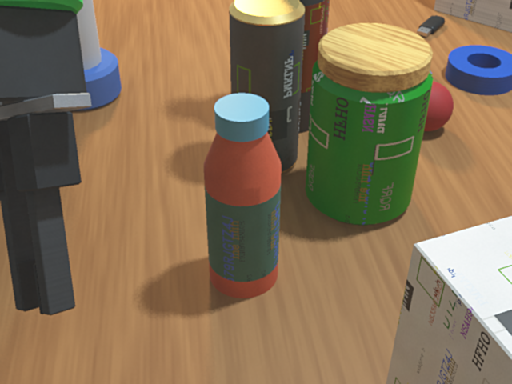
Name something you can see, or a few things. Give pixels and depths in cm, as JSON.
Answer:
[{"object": "bottle", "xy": [242, 198], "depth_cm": 38.3}, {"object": "USB stick", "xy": [430, 26], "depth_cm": 73.7}]

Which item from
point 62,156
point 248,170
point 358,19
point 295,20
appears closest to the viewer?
point 62,156

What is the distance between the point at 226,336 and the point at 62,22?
0.206 metres

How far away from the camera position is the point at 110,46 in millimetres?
715

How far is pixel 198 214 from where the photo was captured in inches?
19.67

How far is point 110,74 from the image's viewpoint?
60.7cm

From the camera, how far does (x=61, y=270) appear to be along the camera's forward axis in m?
0.309

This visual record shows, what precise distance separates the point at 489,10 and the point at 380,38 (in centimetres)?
36.1

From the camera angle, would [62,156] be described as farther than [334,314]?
No

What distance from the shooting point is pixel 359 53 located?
431 millimetres

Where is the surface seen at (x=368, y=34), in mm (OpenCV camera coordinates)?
(75, -106, 453)

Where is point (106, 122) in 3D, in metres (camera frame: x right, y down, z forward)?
(-0.132, -0.062, 0.599)

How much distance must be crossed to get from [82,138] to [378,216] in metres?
0.262

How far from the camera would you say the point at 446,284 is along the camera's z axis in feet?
0.760

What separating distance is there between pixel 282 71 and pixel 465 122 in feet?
0.684

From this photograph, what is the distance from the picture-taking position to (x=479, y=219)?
49.5cm

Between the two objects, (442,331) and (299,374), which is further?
(299,374)

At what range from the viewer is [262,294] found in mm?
437
